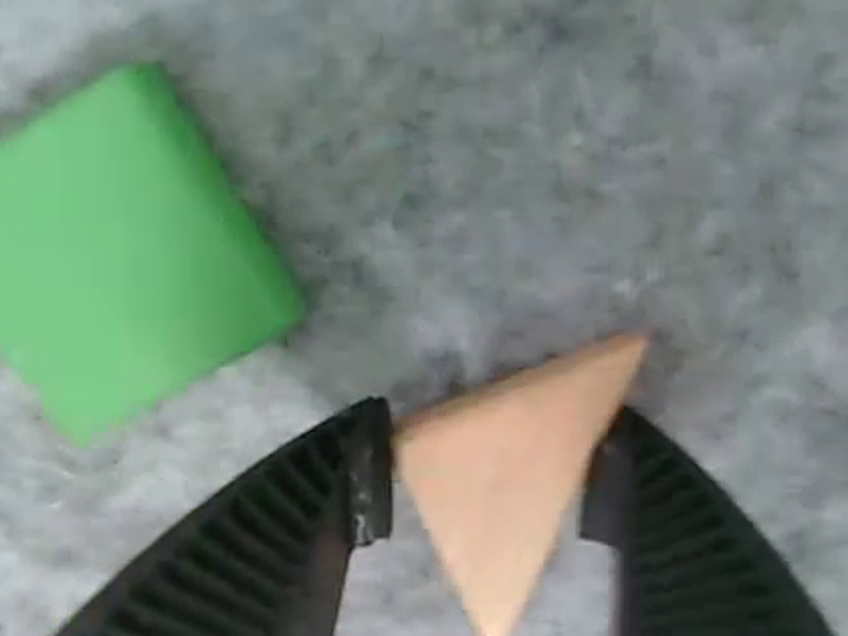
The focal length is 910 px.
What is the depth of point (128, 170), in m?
0.105
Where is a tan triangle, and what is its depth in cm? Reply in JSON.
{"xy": [493, 459], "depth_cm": 11.0}
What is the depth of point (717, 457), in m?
0.118
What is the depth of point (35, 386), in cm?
11.6
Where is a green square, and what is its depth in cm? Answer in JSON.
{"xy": [97, 241], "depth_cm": 10.9}
